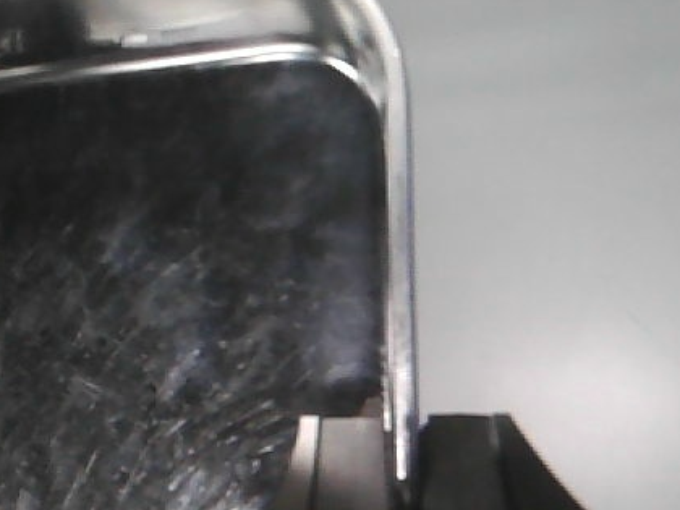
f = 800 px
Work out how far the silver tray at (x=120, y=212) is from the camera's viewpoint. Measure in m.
Somewhere near 0.211m.

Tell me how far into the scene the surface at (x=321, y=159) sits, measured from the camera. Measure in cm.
That's 20.7cm.

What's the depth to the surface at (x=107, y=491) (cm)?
About 18.4cm.

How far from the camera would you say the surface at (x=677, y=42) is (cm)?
It's 135.4cm away.

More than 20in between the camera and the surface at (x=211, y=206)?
no

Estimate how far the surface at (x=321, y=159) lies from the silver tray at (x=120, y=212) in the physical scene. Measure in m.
0.053m or so.

